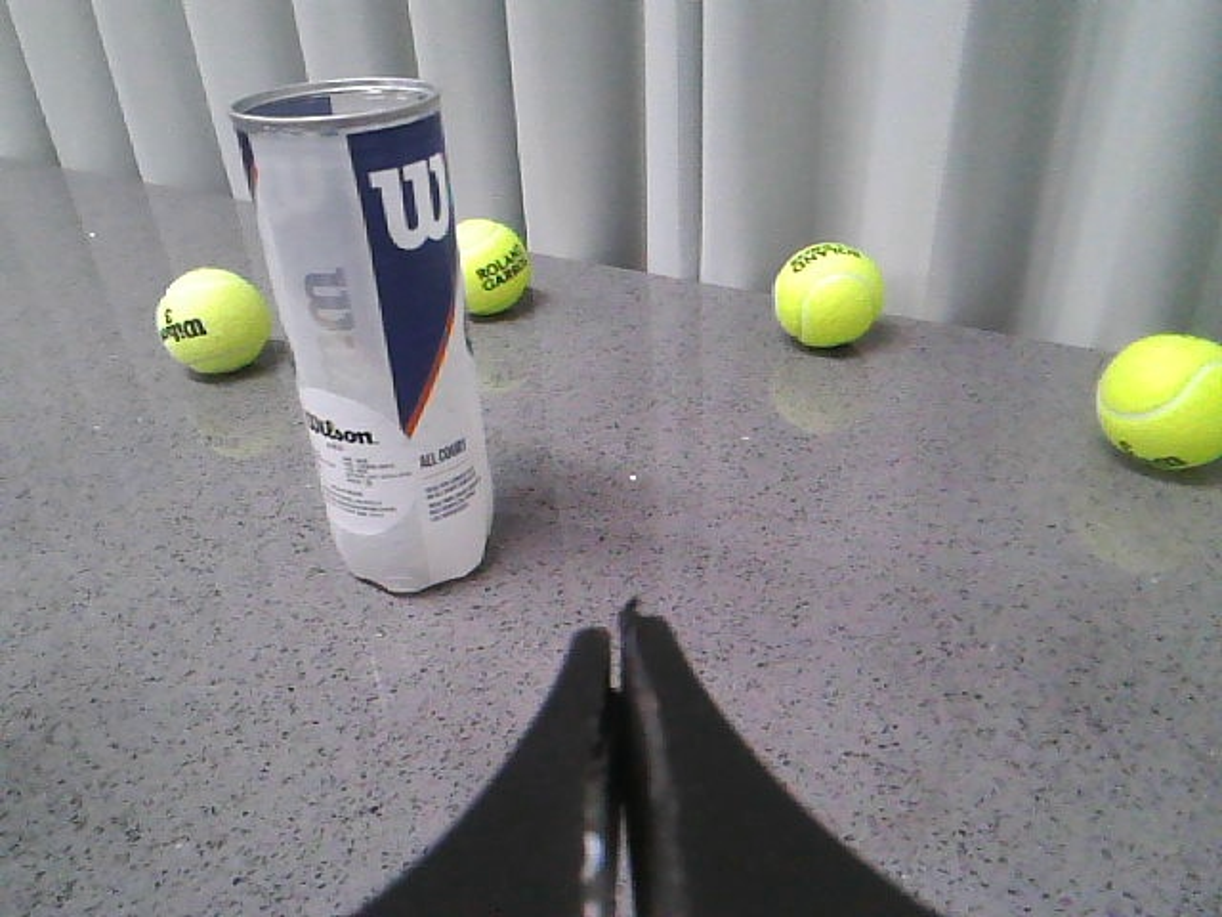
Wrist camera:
In this image, is the can narrower than 15 cm? (Y/N) Y.
Measure longest side of the can. Measure in centimeters. 21.1 cm.
Depth reading at the can in centimeters? 34.6 cm.
